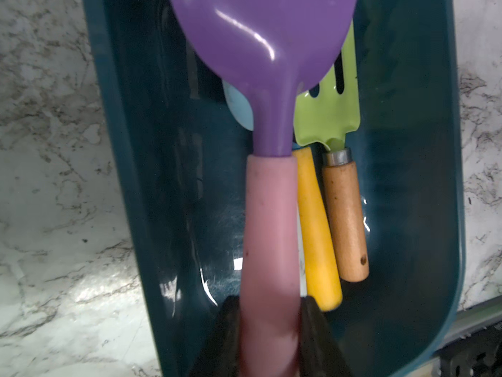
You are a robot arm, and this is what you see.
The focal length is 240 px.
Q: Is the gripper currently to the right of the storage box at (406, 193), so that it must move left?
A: No.
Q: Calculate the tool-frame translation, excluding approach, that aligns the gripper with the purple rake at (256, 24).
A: 0.1 in to the left / 3.6 in up.
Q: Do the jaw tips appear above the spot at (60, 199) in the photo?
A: No.
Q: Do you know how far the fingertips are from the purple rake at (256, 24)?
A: 3.7 in.
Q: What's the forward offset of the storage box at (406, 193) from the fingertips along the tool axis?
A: 2.9 in.
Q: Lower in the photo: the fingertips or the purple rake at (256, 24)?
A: The fingertips.
